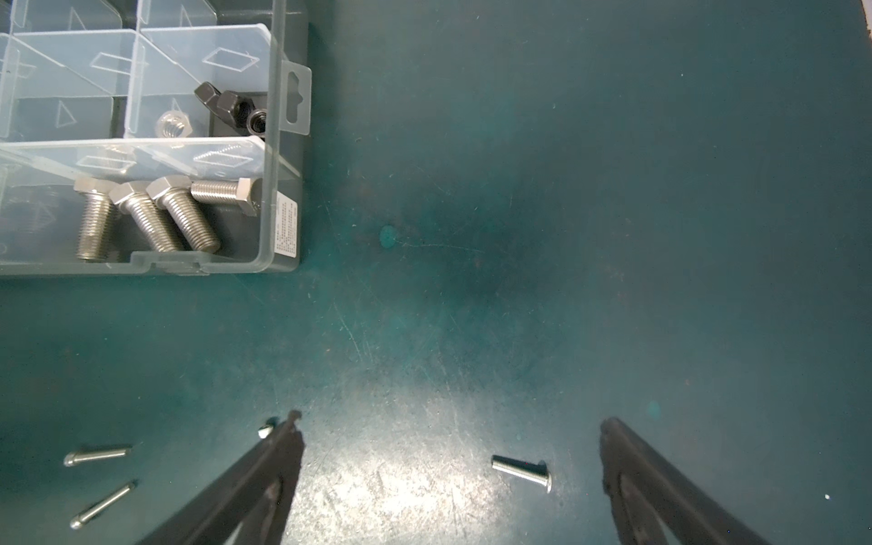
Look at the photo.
Lateral offset, tool tip to the thin silver screw located at (510, 468)? (Unit: mm) Answer in JSON. Count right as positive.
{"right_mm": 42}

How far is the white label located at (286, 207) from the end of the gripper fingers? (Unit: mm) Answer in JSON.
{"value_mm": 164}

Please estimate the fingertips' distance from the short silver screw located at (170, 188). (Unit: mm) Answer in JSON.
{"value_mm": 229}

How far away along the pointing direction is the thin silver screw located at (510, 468) from the gripper fingertips? (Unit: mm) Answer in JSON.
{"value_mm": 59}

Would the jaws have to travel up or down in the wrist-cam image to be aimed directly at the thin silver screw located at (510, 468)? Answer in JSON.
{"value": "down"}

